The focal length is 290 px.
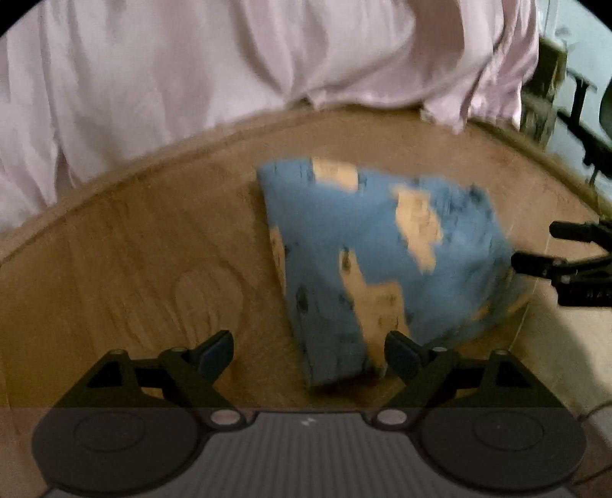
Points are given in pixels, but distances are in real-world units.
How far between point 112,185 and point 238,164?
0.168m

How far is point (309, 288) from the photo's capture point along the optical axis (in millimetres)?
181

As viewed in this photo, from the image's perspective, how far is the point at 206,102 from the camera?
0.357 meters

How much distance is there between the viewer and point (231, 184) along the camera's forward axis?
29.4 centimetres

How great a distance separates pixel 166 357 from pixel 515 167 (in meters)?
0.612

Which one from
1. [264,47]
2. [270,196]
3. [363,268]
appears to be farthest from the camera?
[264,47]

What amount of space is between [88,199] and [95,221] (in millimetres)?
57

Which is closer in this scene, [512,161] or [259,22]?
[259,22]

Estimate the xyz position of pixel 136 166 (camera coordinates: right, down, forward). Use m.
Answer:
(-0.234, -0.130, 0.311)

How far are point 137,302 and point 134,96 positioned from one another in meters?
0.279

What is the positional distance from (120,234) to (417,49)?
0.546m

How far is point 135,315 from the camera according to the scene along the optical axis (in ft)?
0.602

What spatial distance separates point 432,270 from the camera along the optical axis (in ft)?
0.627

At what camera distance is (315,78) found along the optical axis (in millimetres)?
415

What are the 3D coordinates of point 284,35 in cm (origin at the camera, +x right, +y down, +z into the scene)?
(-4.3, -35.3, 33.4)

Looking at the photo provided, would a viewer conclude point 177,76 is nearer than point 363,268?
No

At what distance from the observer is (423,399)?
65 mm

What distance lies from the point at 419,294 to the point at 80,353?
256 millimetres

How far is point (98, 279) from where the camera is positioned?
200 millimetres

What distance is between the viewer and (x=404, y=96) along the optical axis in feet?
1.494

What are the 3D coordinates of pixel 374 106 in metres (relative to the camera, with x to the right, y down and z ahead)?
(0.129, -0.322, 0.510)

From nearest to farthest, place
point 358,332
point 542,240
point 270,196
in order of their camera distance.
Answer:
point 358,332 → point 270,196 → point 542,240

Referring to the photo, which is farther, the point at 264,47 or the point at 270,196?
the point at 264,47
